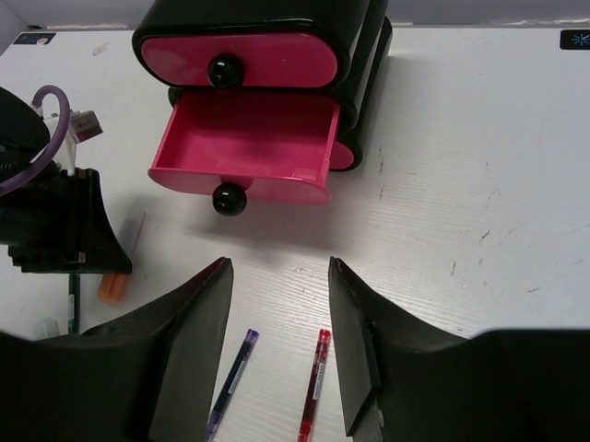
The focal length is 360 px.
Input: Judging by the image, how wide do you think the shiny black knob near 230,198 is?
Output: 2.9 cm
Input: What's the distance to the shiny black knob near 230,198 from the camera position?
Output: 31.2 cm
Input: How far from the camera would you say the blue pen near 251,338 is?
Output: 33.9 cm
Input: Taking depth into account, what's the distance between the shiny black knob near 230,198 and the blue pen near 251,338?
Output: 13.3 cm
